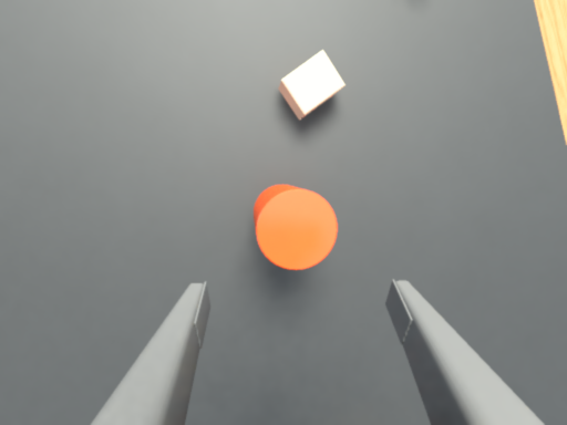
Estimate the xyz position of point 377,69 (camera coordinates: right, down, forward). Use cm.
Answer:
(8.0, -12.3, 25.4)

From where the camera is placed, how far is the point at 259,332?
0.891 ft

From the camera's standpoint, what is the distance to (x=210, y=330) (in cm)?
26.6

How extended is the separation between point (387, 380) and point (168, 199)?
27.1 cm

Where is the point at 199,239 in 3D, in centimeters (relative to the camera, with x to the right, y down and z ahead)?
(-7.2, 2.3, 25.4)

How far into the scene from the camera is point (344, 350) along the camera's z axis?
0.933 feet

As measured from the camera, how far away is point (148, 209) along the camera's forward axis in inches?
9.67

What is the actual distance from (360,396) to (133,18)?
388 millimetres

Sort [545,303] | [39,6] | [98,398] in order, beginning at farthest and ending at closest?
1. [545,303]
2. [98,398]
3. [39,6]

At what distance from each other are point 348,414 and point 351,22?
362 millimetres

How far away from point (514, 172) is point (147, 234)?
13.40 inches

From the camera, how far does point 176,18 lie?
23.0 cm

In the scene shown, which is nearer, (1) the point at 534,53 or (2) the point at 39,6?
(2) the point at 39,6

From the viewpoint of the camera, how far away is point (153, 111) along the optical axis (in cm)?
23.6

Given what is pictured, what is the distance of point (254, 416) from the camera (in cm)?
28.2

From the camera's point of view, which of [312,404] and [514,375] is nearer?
[312,404]

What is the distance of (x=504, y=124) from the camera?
275 mm
